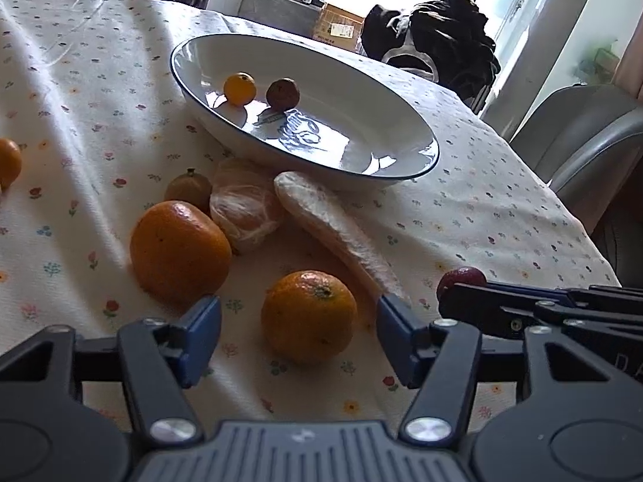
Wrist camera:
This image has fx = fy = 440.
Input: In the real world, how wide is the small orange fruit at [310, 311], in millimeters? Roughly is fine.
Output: 37 mm
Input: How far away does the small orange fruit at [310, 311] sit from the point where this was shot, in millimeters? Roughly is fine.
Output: 163 mm
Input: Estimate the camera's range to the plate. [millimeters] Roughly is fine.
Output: 359 mm
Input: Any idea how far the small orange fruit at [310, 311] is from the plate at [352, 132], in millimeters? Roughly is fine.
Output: 223 mm
